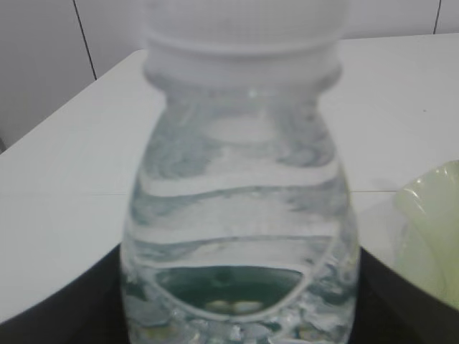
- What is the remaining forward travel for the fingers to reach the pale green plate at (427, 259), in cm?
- approximately 5.5 centimeters
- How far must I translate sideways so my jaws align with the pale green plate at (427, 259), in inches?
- 4.0 inches to the right
